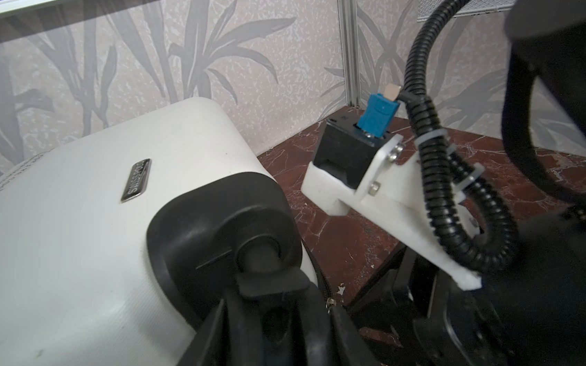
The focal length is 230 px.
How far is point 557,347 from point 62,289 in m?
0.202

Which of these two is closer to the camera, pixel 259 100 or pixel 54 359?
pixel 54 359

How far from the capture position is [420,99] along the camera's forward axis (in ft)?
0.346

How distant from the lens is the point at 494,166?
39.8 cm

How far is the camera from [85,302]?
0.092 metres

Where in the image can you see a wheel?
[308,342]

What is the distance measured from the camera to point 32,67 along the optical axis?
36.6 cm

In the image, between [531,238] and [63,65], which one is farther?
[63,65]

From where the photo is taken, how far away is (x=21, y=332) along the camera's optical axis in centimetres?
9.4

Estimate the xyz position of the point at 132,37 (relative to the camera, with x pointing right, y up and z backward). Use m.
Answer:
(-0.303, 0.256, -0.426)

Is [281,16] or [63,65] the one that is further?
[281,16]

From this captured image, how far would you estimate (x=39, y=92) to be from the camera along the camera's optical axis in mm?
380

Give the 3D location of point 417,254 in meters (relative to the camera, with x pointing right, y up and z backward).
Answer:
(0.068, -0.037, -0.131)

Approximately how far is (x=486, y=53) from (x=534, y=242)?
533 millimetres

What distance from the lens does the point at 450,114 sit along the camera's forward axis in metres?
0.574

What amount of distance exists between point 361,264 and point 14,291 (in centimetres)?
31.2

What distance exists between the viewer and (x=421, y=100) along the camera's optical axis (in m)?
0.105

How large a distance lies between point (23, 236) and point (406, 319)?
22.6 centimetres
